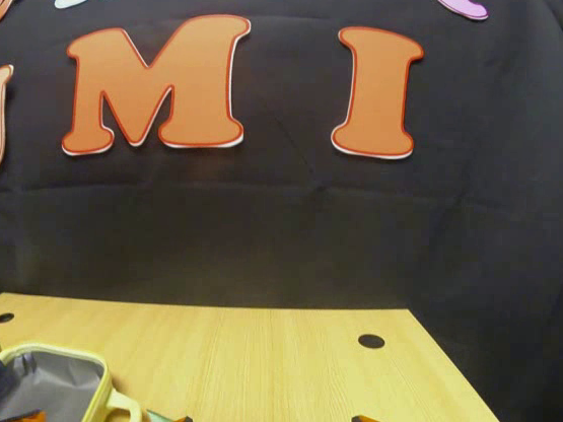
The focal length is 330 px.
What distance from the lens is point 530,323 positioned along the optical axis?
0.60m

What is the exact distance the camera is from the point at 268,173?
21.85 inches

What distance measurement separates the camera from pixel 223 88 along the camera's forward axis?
51.1cm

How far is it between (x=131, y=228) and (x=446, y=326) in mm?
713

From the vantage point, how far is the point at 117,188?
0.56 m

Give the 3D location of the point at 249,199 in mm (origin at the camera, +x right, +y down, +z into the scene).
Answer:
(-56, -24, 569)

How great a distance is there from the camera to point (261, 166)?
0.55 meters

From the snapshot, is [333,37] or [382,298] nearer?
[333,37]

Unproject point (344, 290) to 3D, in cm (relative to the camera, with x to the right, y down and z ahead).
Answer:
(12.6, 17.5, 62.2)

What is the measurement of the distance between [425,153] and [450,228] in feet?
0.57

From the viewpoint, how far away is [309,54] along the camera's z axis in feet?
1.63

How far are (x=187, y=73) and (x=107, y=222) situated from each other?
34.9cm

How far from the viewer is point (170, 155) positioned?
0.54 m

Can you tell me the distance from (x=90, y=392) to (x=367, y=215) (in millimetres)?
558

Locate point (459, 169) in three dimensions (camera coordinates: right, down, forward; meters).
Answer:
(0.327, -0.104, 0.549)

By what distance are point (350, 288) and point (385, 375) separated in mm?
225

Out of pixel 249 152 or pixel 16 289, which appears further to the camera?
pixel 16 289

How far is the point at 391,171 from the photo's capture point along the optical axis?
552mm

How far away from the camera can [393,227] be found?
0.58m

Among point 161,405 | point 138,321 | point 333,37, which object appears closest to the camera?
point 161,405

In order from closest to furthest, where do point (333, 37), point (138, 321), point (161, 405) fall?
1. point (161, 405)
2. point (333, 37)
3. point (138, 321)

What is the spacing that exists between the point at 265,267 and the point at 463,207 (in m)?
0.41

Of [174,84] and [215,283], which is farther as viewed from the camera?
[215,283]
